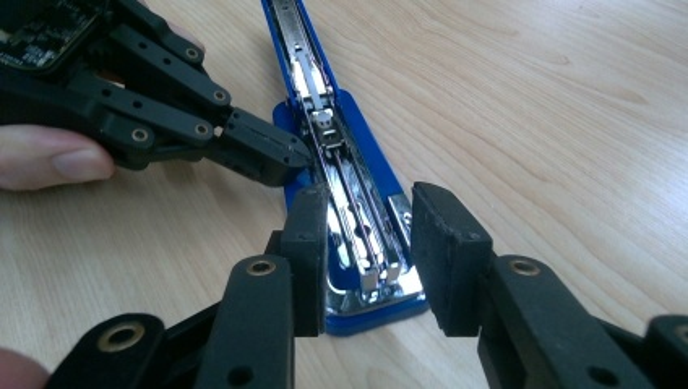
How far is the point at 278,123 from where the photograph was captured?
0.202 m

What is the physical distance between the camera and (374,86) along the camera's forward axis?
23.0cm

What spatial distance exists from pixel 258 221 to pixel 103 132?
0.265 feet

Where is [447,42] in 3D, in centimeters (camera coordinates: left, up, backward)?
(-7.5, 10.9, -25.0)

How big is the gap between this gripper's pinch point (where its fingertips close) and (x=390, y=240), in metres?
0.040

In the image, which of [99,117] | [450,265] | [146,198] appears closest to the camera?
[450,265]

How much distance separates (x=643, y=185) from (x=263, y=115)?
21.1 centimetres

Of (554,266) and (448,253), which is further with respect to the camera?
(554,266)

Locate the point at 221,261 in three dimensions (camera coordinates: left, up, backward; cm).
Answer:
(5.8, -3.2, -16.8)

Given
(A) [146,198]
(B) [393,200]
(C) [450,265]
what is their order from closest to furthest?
(C) [450,265]
(B) [393,200]
(A) [146,198]

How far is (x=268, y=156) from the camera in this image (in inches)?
5.80

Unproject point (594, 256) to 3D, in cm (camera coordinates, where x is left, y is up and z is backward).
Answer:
(-11.5, -2.8, -15.9)

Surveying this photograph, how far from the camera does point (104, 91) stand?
0.120m

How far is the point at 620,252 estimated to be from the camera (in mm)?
159

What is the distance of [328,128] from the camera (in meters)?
0.172

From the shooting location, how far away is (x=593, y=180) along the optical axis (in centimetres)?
18.1

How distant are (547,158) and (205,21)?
0.884 feet

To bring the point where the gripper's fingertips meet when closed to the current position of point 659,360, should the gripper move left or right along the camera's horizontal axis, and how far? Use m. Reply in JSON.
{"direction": "right", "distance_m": 0.040}

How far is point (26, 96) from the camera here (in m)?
0.105

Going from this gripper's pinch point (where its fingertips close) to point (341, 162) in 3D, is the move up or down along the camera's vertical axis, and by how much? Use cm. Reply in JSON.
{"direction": "up", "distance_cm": 2.3}

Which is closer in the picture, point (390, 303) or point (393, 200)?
point (390, 303)

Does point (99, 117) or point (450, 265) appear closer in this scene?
point (450, 265)

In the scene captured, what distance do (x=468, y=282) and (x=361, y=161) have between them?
100 mm

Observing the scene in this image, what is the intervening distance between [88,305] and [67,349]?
0.019 m

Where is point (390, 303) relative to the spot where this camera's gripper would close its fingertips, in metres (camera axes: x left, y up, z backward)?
(-0.010, -0.035, -0.028)

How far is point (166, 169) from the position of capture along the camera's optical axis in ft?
0.661

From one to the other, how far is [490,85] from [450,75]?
26 mm
